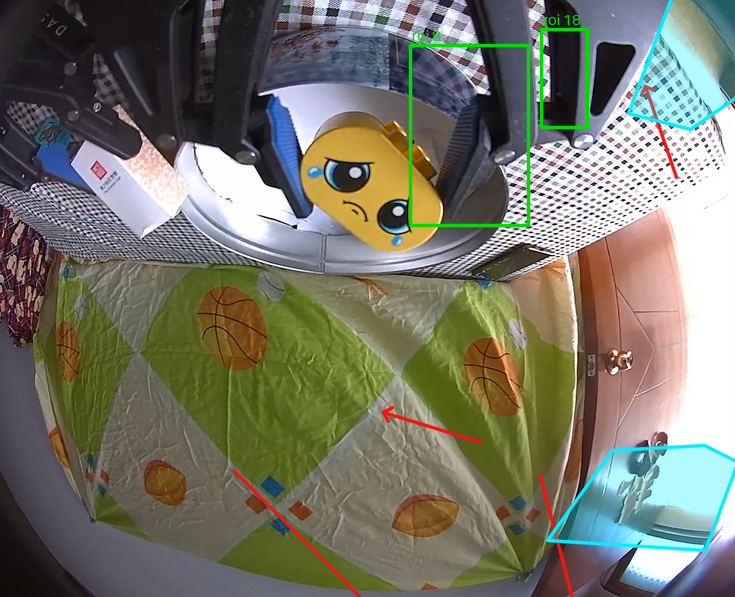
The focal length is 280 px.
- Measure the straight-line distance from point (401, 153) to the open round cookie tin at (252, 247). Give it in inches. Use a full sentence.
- The distance of point (401, 153) from the open round cookie tin at (252, 247) is about 9.5 inches.
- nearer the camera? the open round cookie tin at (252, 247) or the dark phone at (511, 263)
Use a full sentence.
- Looking at the open round cookie tin at (252, 247) and the dark phone at (511, 263), the camera sits closer to the open round cookie tin.
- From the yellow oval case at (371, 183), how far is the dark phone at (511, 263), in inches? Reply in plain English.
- Straight-line distance, the yellow oval case at (371, 183) to the dark phone at (511, 263): 17.1 inches.
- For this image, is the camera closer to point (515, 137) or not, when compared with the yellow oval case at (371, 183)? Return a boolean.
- true
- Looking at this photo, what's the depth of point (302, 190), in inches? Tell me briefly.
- Point (302, 190) is at a depth of 3.9 inches.
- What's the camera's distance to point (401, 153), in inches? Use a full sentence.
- The distance between the camera and point (401, 153) comes out to 3.6 inches.
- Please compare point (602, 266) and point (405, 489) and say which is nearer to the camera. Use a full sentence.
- In the comparison between point (602, 266) and point (405, 489), the closer to the camera is point (405, 489).
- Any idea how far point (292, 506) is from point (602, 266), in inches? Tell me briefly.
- Straight-line distance, point (292, 506) to point (602, 266): 35.9 inches.
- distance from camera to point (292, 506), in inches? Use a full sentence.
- From the viewpoint of this photo, point (292, 506) is 15.5 inches away.
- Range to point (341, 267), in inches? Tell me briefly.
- Point (341, 267) appears at a camera distance of 13.6 inches.
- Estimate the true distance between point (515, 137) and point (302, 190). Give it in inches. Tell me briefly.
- The Euclidean distance from point (515, 137) to point (302, 190) measures 3.0 inches.
